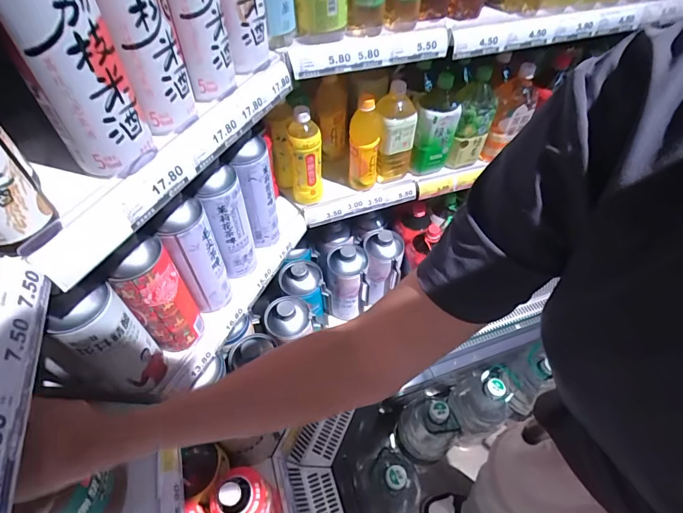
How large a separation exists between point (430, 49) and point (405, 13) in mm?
71

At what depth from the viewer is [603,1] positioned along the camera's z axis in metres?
0.683

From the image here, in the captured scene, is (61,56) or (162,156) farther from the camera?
(162,156)

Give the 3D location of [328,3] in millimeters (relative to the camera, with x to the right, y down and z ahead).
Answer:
(-18, -352, 529)

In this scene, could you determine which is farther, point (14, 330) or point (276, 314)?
point (276, 314)

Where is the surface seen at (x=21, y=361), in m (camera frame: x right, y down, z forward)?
(-0.228, 0.075, 0.270)

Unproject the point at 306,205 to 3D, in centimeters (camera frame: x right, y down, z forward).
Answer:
(-7.6, -11.1, 82.2)

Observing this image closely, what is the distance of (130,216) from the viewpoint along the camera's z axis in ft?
1.281

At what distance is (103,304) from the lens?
0.440 metres

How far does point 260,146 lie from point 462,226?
42.8 centimetres

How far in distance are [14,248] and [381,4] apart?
55.0 cm

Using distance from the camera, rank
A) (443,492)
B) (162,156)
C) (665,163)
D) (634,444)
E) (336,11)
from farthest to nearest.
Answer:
(443,492) > (336,11) > (162,156) > (634,444) > (665,163)

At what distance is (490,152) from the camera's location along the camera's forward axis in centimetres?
90.4

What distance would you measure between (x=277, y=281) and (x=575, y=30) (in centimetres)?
79.5

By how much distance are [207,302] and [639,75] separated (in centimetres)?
60.9

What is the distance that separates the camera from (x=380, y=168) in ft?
2.728

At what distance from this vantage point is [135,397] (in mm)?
576

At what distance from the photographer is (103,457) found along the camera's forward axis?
12.76 inches

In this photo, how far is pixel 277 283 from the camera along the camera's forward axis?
37.26 inches

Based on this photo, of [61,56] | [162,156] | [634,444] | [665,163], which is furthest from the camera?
[162,156]

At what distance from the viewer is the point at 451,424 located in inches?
40.53

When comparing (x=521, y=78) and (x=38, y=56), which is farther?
(x=521, y=78)

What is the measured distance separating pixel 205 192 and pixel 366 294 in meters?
0.614
